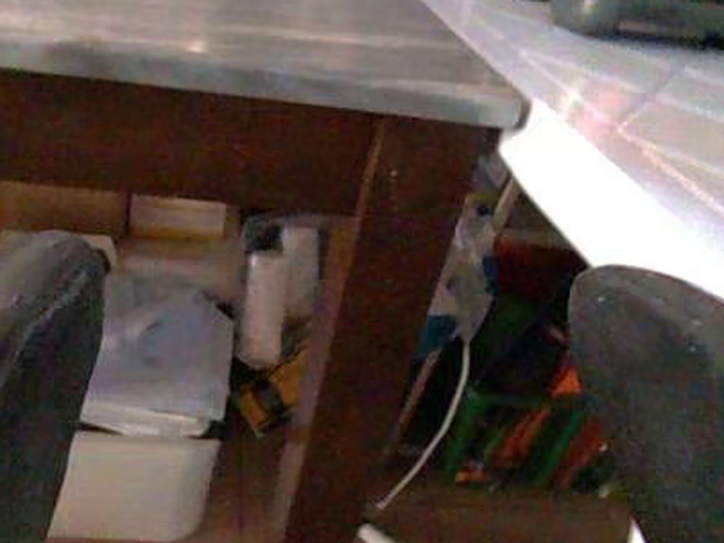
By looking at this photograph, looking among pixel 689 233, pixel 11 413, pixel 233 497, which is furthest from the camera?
pixel 233 497

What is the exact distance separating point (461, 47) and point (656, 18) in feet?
0.729

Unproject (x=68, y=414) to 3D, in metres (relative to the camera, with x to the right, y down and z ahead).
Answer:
(-0.035, 0.017, 0.085)

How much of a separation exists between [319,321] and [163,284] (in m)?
0.443

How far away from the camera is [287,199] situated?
0.436 metres

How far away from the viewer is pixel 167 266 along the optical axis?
930 millimetres

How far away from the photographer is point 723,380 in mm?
75

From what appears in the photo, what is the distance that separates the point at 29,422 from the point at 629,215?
284 millimetres

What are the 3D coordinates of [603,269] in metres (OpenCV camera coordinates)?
(0.033, 0.000, 0.103)

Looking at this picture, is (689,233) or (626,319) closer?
(626,319)

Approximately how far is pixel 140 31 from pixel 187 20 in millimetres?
43

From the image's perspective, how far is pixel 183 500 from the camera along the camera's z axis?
0.882 meters

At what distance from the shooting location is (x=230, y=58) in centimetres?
35.3

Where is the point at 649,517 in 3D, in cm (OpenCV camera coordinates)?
(3.2, 2.7, 8.6)

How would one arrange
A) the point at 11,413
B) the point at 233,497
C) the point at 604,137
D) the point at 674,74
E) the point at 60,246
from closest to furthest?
the point at 11,413, the point at 60,246, the point at 604,137, the point at 674,74, the point at 233,497

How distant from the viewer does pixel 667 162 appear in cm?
35.1

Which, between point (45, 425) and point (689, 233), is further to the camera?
point (689, 233)

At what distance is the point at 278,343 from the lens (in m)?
0.946

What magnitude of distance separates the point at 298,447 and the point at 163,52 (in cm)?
33.4

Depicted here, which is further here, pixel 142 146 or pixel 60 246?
pixel 142 146

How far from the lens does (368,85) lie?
0.372m

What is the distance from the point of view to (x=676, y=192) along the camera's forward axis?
0.317 meters

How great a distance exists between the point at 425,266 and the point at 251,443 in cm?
71.7
